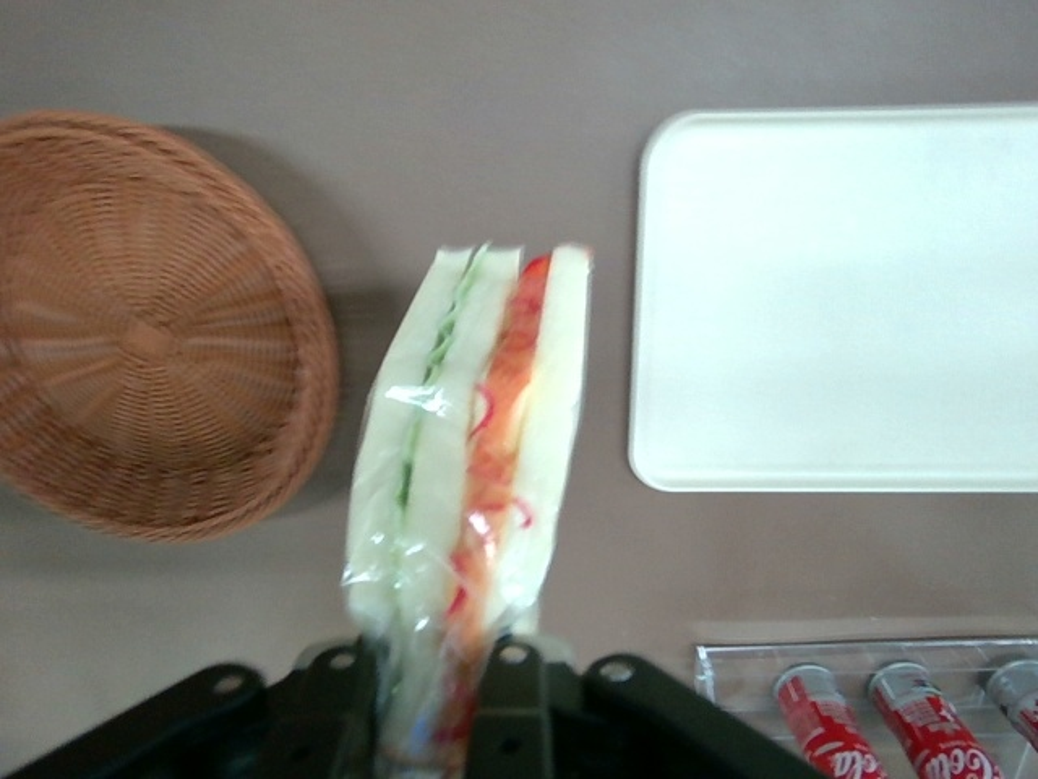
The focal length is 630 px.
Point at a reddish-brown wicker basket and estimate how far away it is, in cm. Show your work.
Pixel: (171, 364)
Edges: (168, 133), (168, 539)
Size in the image = 539 - 133 = 406 px
Real size ≈ 28.5 cm
Depth = focal length · real size / size in the image = 630 · 28.5 / 406 = 44.2 cm
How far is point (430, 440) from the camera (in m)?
0.14
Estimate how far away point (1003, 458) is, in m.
0.47
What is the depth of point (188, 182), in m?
0.39
